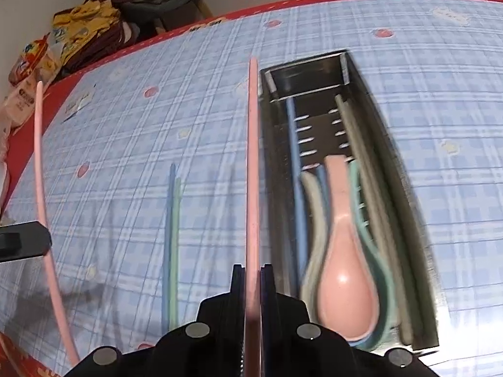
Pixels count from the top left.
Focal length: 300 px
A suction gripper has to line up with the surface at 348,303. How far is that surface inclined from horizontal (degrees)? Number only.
16
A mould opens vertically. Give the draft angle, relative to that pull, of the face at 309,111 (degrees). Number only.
89
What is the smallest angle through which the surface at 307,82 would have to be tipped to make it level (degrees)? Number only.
85
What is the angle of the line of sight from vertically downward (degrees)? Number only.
38
